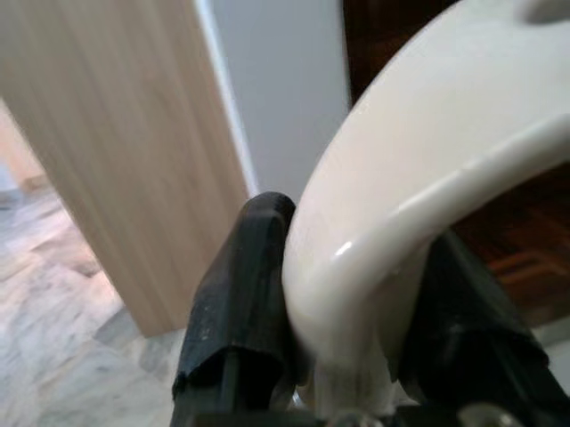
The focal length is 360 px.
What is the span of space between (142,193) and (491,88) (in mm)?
944

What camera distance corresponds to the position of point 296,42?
14.89 inches

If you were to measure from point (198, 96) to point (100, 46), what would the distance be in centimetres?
22.9

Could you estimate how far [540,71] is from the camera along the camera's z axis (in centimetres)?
6.1

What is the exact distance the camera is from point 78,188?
88.9cm

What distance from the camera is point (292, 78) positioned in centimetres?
39.7

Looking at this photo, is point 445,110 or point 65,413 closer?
point 445,110

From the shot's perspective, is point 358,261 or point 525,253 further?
point 525,253

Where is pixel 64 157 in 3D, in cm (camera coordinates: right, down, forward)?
(-52.7, -12.3, 85.5)

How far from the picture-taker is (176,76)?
0.82 metres

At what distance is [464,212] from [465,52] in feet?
0.11

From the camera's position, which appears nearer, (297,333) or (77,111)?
(297,333)

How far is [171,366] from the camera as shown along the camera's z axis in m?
1.06

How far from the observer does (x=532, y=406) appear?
0.08m

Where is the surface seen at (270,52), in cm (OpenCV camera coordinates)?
(-1.6, -16.5, 37.9)

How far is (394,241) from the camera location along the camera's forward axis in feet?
0.24

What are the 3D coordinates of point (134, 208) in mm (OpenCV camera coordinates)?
(-393, 1, 935)

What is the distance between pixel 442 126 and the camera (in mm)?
72

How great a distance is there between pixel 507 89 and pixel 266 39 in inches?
13.74

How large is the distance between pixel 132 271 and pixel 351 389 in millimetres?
1069

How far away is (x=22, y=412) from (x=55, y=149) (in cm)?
76.7
